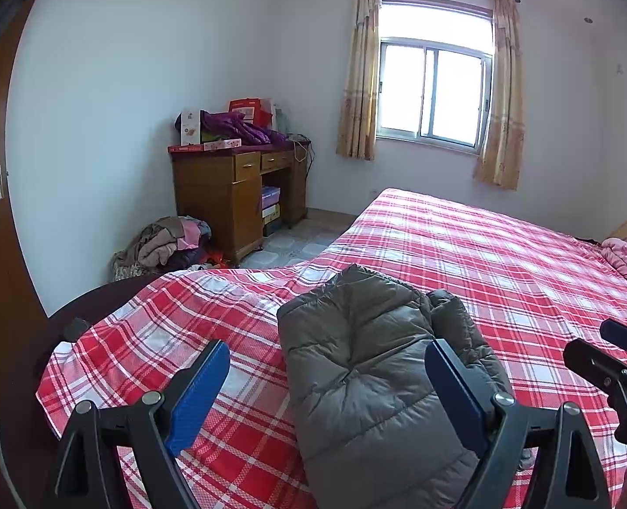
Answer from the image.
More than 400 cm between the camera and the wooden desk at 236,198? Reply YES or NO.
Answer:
NO.
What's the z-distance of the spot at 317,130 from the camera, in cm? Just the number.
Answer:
237.3
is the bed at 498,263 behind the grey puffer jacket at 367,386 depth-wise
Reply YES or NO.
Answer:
YES.
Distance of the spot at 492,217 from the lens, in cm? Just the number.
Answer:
120.7
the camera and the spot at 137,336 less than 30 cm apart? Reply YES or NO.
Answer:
NO.
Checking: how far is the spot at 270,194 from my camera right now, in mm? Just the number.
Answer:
2072
